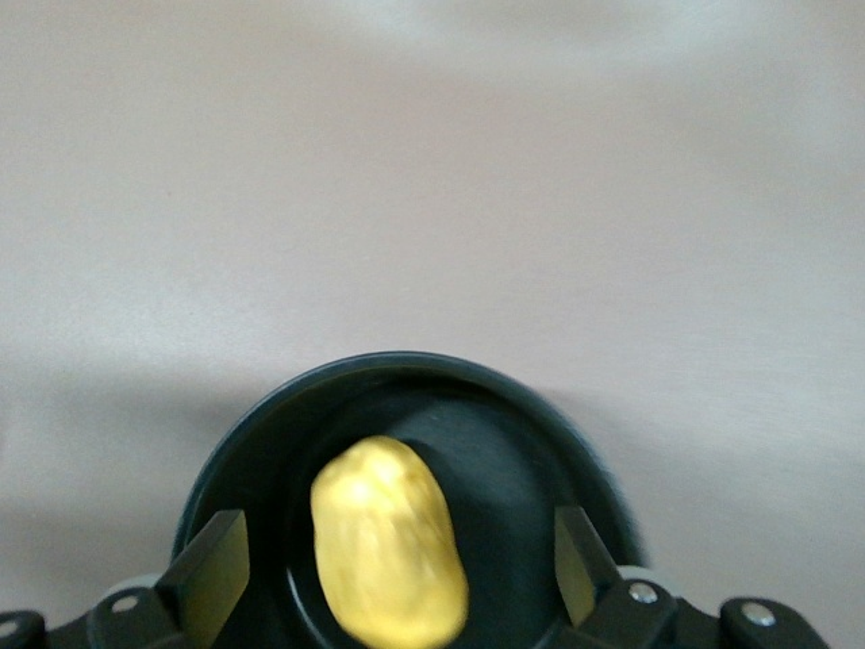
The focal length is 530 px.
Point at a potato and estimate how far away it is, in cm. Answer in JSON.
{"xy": [388, 545], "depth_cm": 20.8}
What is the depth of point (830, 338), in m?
0.252
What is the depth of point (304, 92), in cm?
31.0
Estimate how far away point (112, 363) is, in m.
0.300
